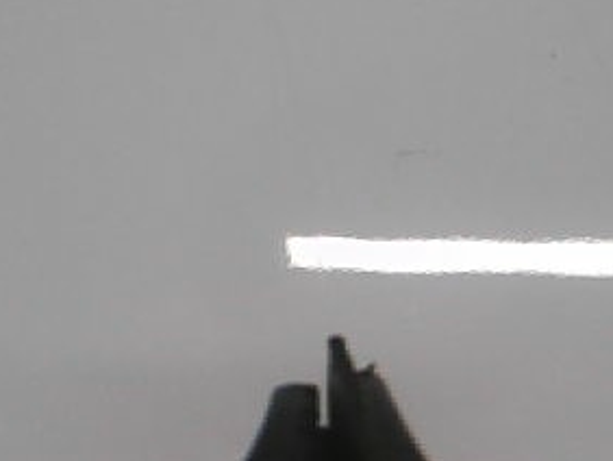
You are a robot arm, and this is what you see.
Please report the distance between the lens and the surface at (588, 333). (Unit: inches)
It's 12.7 in away.
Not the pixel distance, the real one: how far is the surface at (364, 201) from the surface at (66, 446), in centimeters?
About 11.7 cm apart.
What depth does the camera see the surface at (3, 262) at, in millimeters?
Maybe 335 mm.
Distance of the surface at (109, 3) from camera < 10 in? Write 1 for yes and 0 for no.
0
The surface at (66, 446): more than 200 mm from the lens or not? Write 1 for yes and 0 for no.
1
